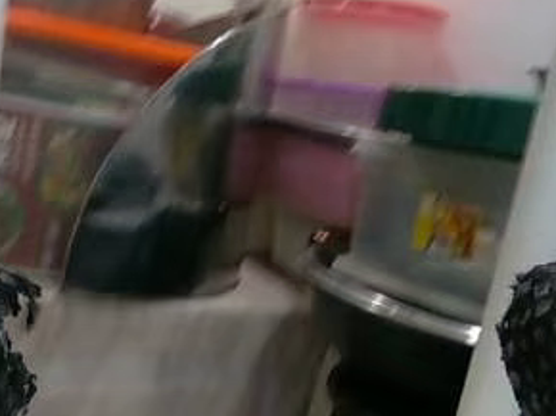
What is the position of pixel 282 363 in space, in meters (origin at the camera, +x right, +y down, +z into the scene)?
(0.006, 0.194, 0.973)

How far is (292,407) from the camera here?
0.999 meters

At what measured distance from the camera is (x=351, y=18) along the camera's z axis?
107.2cm

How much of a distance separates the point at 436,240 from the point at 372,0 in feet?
1.376

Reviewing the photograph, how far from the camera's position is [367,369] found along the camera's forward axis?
0.762 metres

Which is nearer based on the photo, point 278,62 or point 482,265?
point 482,265

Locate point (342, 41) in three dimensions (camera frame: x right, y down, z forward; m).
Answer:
(0.084, -0.222, 1.074)

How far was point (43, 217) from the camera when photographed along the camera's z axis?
32.00 inches

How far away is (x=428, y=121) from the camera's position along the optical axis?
28.88 inches

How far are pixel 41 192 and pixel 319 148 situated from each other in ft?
1.120

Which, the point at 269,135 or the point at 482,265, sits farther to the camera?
the point at 269,135

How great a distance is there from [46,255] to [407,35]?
1.879ft

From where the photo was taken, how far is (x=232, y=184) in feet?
3.194

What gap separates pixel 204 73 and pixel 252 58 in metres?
0.086

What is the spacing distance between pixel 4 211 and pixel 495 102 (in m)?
0.486

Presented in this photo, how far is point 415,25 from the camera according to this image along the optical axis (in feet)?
3.579

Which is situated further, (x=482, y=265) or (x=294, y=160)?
(x=294, y=160)

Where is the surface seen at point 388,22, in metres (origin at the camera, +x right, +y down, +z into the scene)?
(0.144, -0.246, 1.077)

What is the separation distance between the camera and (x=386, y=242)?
81.9cm

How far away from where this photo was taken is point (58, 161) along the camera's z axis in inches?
31.73

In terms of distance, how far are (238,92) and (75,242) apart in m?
0.277
